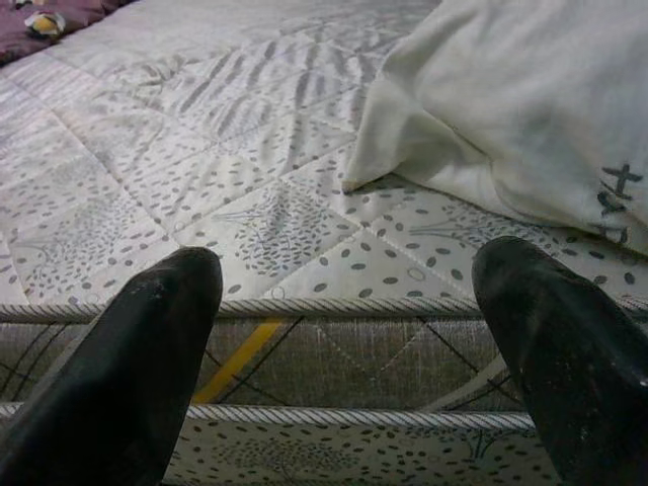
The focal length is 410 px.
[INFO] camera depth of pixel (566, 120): 8.6 inches.
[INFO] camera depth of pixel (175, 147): 16.7 inches.
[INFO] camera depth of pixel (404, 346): 9.2 inches.
